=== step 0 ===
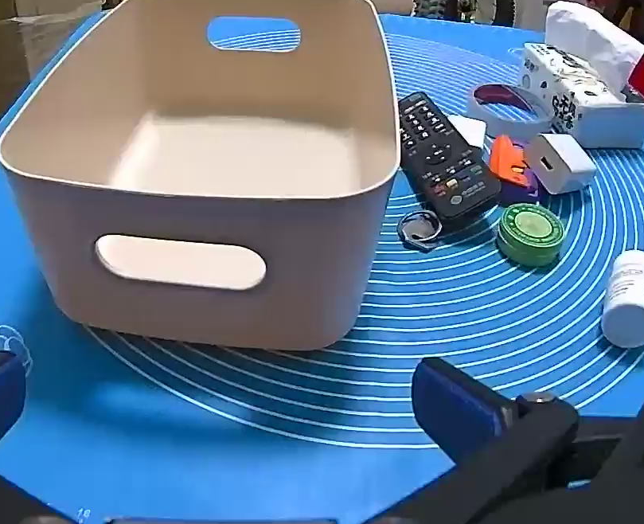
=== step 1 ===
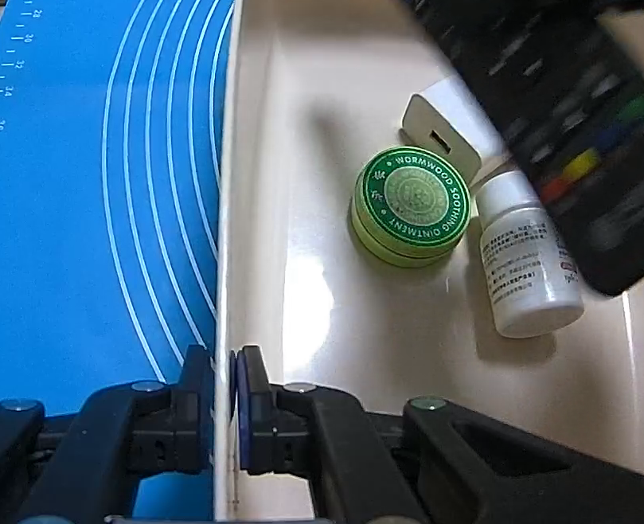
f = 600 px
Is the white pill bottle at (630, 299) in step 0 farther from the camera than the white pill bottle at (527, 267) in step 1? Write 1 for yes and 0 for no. 1
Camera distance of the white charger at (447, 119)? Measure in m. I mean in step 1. ~0.250m.
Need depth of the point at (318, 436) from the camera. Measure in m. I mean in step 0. ~0.297m.
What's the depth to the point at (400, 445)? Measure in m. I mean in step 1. ~0.090m.
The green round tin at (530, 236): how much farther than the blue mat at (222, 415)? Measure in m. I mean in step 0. ~0.098m.
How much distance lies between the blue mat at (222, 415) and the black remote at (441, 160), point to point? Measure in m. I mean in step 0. ~0.259m.
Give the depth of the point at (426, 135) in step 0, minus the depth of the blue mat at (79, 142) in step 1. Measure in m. 0.222m.
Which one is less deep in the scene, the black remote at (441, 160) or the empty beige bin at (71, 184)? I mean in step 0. The empty beige bin.
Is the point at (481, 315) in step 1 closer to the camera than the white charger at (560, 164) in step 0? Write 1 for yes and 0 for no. 1
